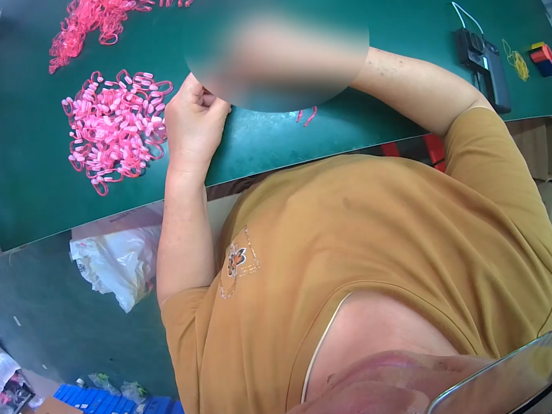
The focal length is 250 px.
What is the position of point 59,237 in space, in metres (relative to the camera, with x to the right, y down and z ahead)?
(-1.365, 0.198, 1.140)

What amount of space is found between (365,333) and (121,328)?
1.758 metres

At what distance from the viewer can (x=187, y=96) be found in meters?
0.252

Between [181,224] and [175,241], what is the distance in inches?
1.13

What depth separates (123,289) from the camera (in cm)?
65.9

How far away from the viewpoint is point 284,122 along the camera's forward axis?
0.341 metres

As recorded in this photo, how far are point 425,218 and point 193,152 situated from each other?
0.251 metres

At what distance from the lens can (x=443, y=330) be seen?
0.421ft

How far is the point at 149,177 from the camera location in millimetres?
348

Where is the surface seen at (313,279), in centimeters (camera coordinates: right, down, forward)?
(3.3, 6.2, 20.9)

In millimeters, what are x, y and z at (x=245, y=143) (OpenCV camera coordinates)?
(-42, -89, 344)

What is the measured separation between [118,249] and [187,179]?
2.128ft

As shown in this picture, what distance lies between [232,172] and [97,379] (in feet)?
8.769

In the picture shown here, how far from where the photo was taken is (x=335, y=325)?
176mm

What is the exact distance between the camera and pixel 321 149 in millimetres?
351

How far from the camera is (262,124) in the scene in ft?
1.115

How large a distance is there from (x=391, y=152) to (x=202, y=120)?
0.922 meters

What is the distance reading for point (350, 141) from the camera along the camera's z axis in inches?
13.76
